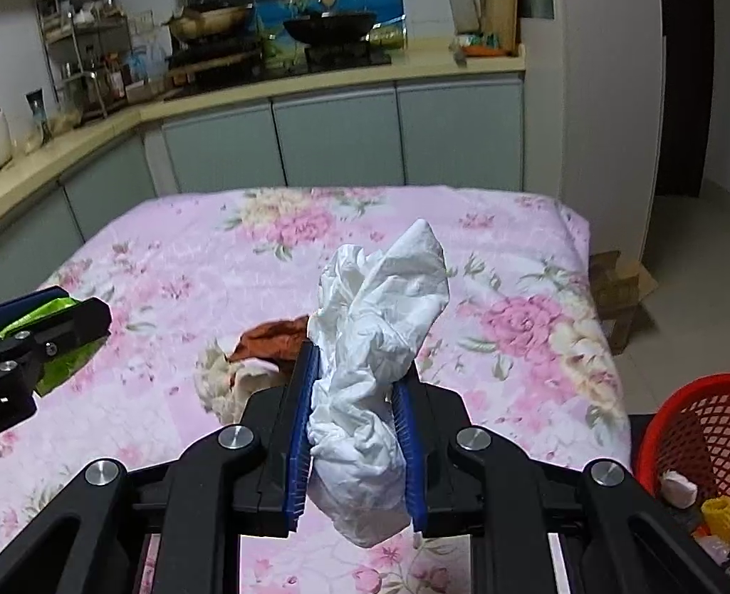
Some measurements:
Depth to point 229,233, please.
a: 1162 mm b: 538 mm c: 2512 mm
b

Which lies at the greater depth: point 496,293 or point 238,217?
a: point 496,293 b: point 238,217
b

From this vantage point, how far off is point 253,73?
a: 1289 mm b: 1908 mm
a

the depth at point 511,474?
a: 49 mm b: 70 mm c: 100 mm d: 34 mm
b

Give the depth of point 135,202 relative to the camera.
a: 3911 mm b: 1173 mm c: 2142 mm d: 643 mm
b

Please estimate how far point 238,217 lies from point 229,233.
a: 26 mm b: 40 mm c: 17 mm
b

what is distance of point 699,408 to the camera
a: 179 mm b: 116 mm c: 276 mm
c

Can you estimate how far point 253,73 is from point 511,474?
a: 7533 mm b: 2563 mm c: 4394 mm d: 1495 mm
d

